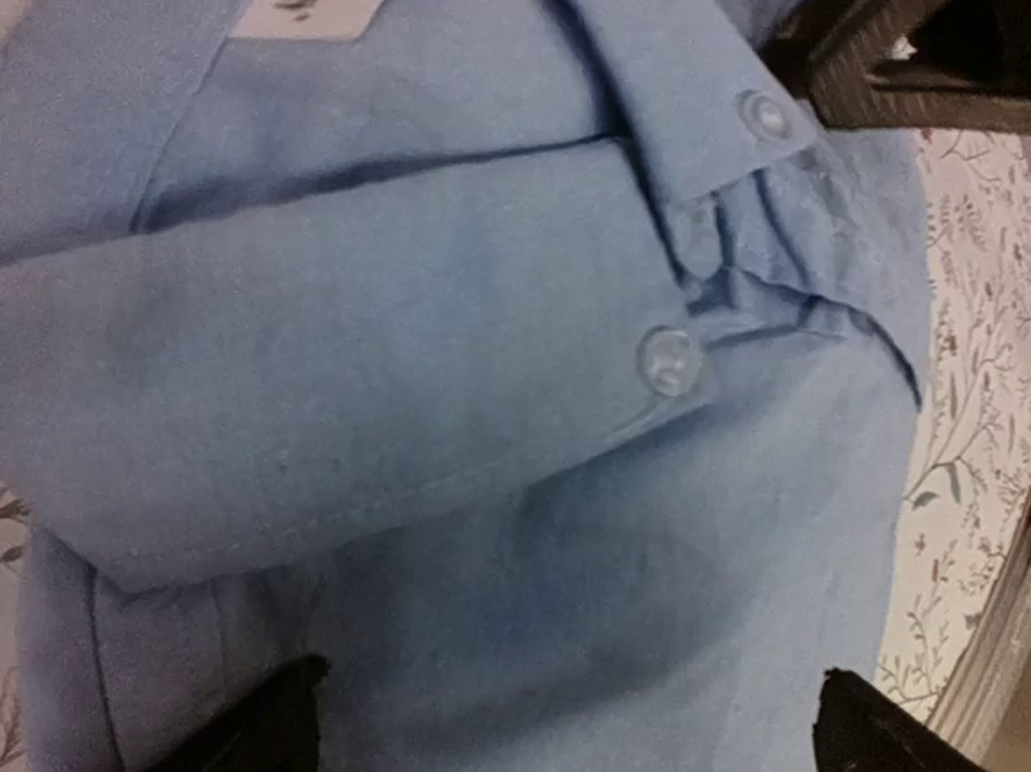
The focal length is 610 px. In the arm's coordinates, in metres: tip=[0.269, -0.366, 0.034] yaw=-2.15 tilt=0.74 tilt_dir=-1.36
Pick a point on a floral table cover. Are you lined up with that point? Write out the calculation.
Floral table cover: at (999, 343)
Spot straight below the gripper: (521, 682)
Offset right in the image: about 0.327 m
Offset up in the image: about 0.099 m
Image right, in the arm's axes = (cos(yaw), sin(yaw)) = (cos(-2.15), sin(-2.15)) = (-0.547, -0.837)
Image up, in the arm's axes = (-sin(yaw), cos(yaw)) = (0.837, -0.547)
Move = offset right * image right + offset up * image up = 0.327 * (-0.547, -0.837) + 0.099 * (0.837, -0.547) = (-0.096, -0.328) m
Target = tip + move = (0.269, -0.366) + (-0.096, -0.328) = (0.173, -0.694) m
Length of the move = sqrt((-0.096)^2 + (-0.328)^2) = 0.342 m
Lined up (within 0.02 m)? 0.342 >= 0.02, so no
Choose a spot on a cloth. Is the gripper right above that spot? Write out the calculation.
Cloth: at (464, 352)
Spot straight below the gripper: (521, 682)
Offset right in the image: about -0.014 m
Offset up in the image: about 0.060 m
Image right, in the arm's axes = (cos(yaw), sin(yaw)) = (cos(-2.15), sin(-2.15)) = (-0.547, -0.837)
Image up, in the arm's axes = (-sin(yaw), cos(yaw)) = (0.837, -0.547)
Move = offset right * image right + offset up * image up = -0.014 * (-0.547, -0.837) + 0.060 * (0.837, -0.547) = (0.058, -0.021) m
Target = tip + move = (0.269, -0.366) + (0.058, -0.021) = (0.327, -0.387) m
Length of the move = sqrt(0.058^2 + (-0.021)^2) = 0.062 m
Lined up (within 0.02 m)? 0.062 >= 0.02, so no
